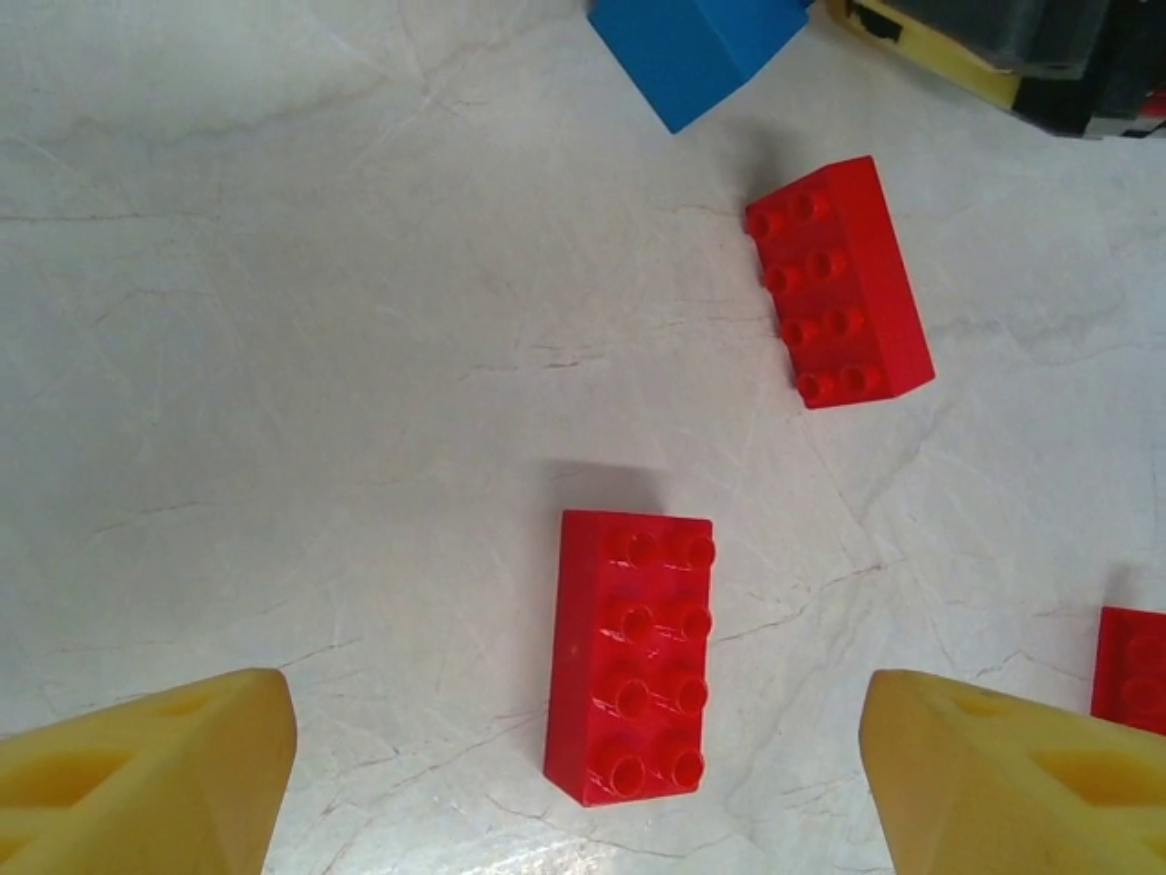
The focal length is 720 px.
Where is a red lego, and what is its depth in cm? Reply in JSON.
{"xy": [633, 620], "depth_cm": 15.9}
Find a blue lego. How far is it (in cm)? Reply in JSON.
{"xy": [685, 53], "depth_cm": 17.6}
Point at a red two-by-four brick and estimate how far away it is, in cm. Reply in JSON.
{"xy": [1132, 638], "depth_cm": 27.8}
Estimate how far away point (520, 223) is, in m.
0.175
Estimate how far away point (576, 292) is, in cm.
18.1
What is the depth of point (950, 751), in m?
0.073
